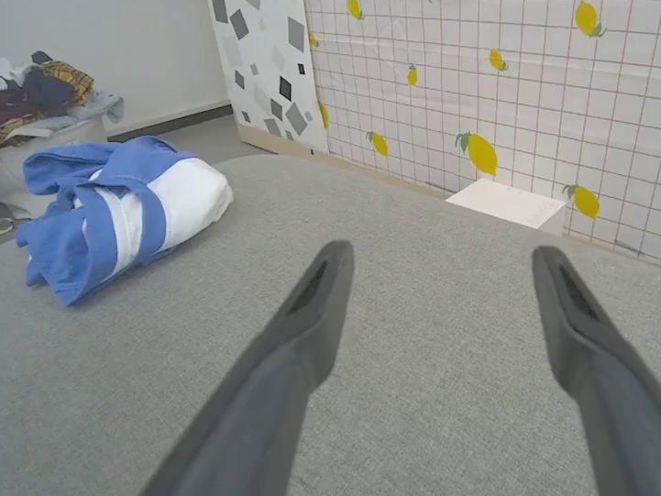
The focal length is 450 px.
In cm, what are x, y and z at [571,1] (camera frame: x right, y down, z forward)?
(41.8, -43.5, 69.9)

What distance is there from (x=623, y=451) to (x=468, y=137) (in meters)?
1.03

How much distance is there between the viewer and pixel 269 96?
1.56 metres

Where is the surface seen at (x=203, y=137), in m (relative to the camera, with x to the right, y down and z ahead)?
(-0.509, -0.462, 1.981)

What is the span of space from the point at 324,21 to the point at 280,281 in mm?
1017

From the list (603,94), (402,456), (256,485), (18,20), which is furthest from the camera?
(18,20)

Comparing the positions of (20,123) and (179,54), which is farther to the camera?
(179,54)

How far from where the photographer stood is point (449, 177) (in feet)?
3.65

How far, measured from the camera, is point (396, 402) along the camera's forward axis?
0.28 metres

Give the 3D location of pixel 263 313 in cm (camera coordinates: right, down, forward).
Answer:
(-4.9, 5.0, 37.1)

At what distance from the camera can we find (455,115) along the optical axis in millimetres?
1011

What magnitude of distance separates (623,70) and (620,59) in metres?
0.02

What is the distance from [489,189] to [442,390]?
79.9 centimetres

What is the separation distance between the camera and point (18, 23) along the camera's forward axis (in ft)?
5.49

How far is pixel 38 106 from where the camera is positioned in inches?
54.76

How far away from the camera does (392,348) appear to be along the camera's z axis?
1.028 feet

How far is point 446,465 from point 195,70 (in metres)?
2.13

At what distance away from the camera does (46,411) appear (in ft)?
1.10

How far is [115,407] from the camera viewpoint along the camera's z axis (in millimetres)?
324

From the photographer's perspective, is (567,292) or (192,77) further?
(192,77)

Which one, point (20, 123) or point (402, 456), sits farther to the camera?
point (20, 123)

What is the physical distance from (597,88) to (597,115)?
0.05 metres

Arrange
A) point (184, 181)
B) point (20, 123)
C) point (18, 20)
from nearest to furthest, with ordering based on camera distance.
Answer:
point (184, 181)
point (20, 123)
point (18, 20)
